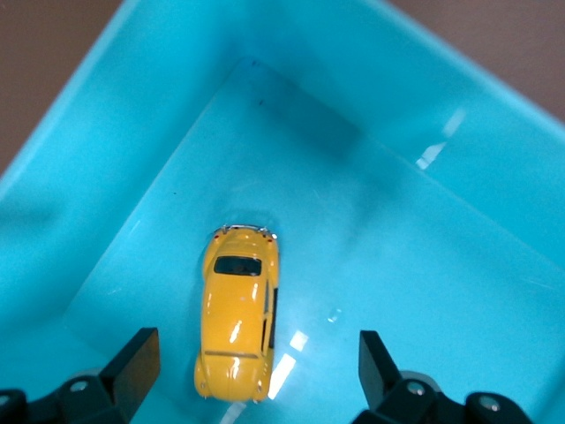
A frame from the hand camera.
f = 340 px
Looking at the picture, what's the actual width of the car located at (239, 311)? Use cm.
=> ~4.4 cm
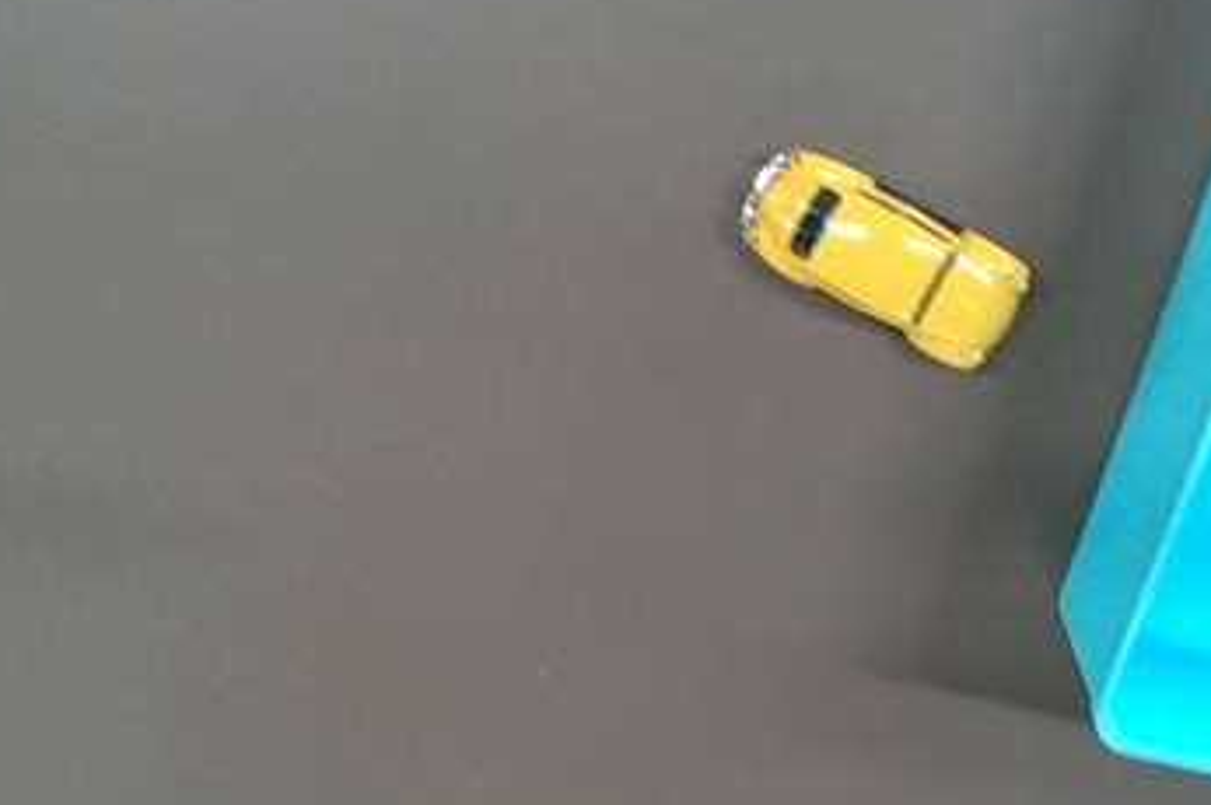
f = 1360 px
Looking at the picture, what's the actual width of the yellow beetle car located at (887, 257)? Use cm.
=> ~4.3 cm
